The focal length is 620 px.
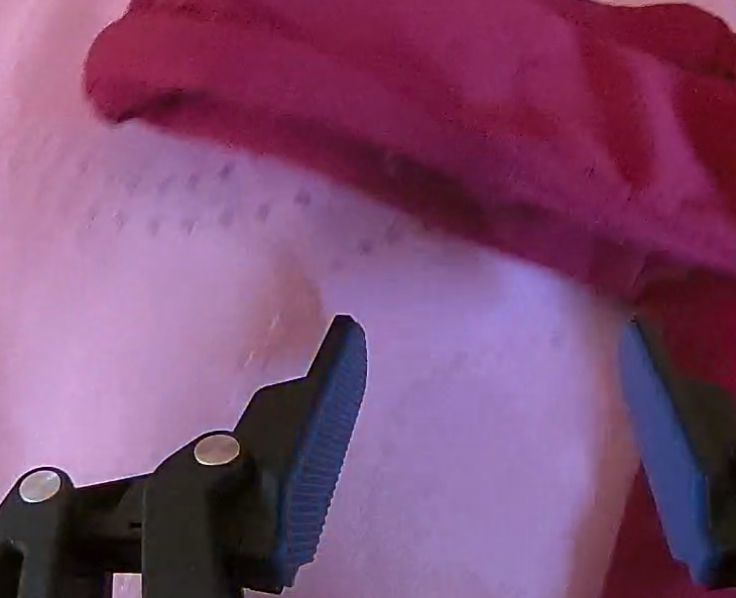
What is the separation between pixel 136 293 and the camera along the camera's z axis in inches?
5.85

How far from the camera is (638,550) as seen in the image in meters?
0.140

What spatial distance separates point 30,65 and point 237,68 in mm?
86

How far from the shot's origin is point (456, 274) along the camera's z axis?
0.560 ft

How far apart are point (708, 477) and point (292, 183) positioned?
0.439ft

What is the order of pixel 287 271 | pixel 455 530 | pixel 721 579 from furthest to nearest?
1. pixel 287 271
2. pixel 455 530
3. pixel 721 579

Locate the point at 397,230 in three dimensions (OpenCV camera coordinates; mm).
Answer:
(8, -19, 173)

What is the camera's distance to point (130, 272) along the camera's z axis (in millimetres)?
150

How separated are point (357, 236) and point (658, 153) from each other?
89 mm

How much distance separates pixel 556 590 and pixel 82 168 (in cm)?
16.4

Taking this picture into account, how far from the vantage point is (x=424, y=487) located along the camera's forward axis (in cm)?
14.2

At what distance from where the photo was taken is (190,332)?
0.148m

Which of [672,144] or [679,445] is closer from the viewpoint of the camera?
[679,445]

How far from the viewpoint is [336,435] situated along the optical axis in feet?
0.329

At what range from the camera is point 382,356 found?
15.6cm

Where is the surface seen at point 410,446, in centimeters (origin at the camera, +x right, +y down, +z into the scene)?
(0.9, 3.6, 14.6)

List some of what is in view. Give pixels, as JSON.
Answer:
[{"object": "dark magenta garment", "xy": [456, 100]}]

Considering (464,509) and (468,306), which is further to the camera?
(468,306)
